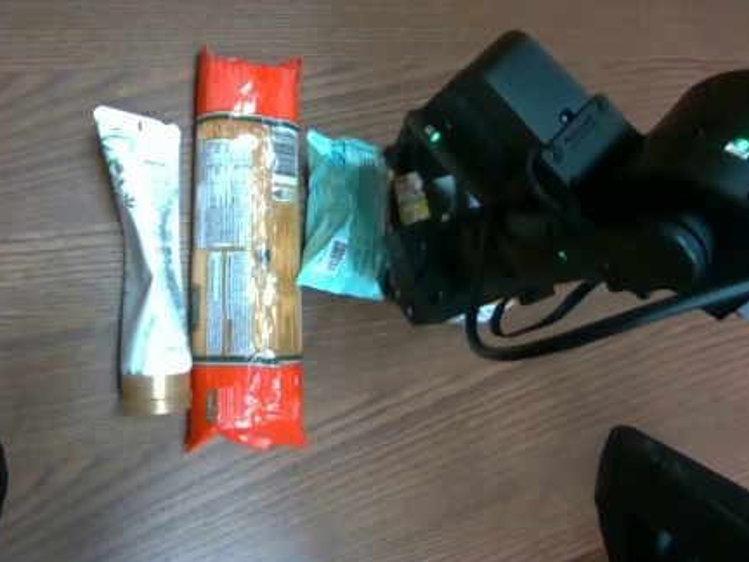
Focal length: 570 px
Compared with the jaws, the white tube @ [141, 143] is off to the left.
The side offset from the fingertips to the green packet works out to 1.7 inches right.
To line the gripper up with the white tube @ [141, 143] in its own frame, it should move 4.2 inches left and 1.2 inches down.
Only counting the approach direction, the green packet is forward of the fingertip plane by 13.4 inches.
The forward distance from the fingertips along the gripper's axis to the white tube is 12.7 inches.
